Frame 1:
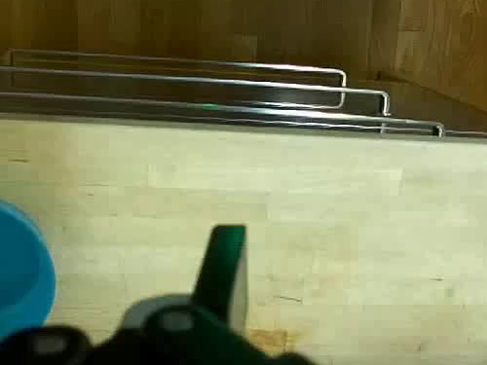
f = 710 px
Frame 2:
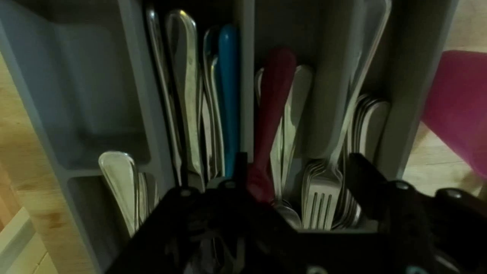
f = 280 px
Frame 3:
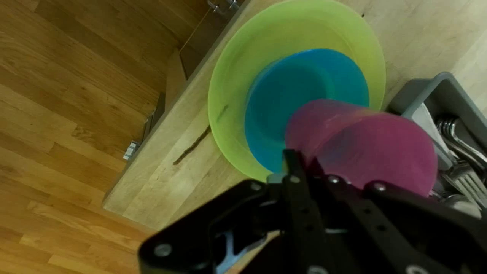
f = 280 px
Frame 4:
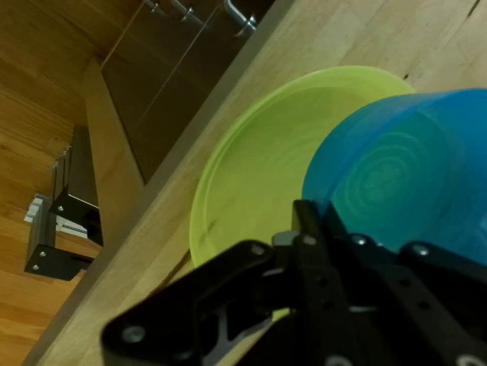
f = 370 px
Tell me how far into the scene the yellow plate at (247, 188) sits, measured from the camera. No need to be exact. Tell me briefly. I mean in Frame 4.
Roughly 24cm from the viewpoint.
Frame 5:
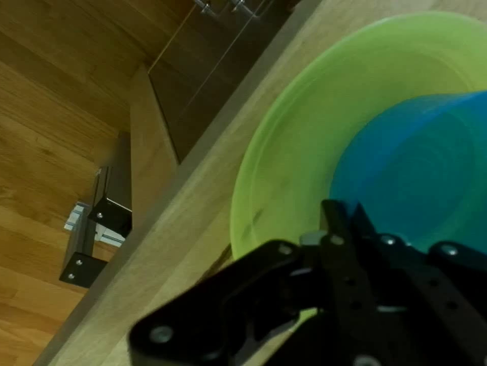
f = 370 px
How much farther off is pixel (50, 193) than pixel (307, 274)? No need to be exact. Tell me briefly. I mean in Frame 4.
Something like 99cm.
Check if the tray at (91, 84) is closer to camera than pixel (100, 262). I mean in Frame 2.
Yes
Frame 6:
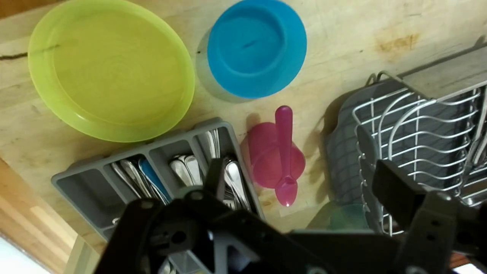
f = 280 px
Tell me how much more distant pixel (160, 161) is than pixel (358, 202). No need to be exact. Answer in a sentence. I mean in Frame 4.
Pixel (160, 161) sits 10cm further back.
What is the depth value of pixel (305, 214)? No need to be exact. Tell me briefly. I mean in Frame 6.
59cm or so.
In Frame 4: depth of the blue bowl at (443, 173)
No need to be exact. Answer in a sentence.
It's about 20cm away.
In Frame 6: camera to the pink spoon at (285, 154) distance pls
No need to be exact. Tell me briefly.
About 37cm from the camera.
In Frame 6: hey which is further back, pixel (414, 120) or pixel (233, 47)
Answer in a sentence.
That would be pixel (414, 120).
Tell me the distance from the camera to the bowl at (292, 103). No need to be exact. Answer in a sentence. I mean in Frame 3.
It's roughly 29cm from the lens.
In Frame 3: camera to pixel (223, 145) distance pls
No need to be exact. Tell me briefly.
Close to 27cm.
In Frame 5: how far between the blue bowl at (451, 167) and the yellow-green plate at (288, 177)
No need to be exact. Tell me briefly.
Around 9cm, point to point.
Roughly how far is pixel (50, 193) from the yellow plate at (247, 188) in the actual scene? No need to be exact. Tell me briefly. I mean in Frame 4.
Estimated: 102cm.
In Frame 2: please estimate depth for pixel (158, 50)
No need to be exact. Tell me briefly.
17cm or so.
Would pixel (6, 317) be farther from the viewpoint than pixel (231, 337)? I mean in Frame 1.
Yes
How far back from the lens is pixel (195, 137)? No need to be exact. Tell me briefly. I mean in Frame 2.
Roughly 21cm from the viewpoint.
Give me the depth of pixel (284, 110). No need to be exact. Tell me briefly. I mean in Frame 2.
Looks like 22cm.
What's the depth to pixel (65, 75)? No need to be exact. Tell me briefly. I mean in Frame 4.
Close to 97cm.
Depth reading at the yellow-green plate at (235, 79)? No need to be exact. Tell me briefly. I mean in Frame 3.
Depth: 27cm.
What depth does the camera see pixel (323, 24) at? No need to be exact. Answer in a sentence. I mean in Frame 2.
It's about 19cm away.
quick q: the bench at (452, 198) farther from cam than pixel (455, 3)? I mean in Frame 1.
No
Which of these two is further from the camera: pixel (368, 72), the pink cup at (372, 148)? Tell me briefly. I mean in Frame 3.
Pixel (368, 72), I'd say.
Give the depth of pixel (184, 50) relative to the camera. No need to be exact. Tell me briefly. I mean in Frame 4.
42cm.
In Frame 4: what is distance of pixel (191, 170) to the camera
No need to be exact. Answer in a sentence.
Pixel (191, 170) sits about 22cm away.
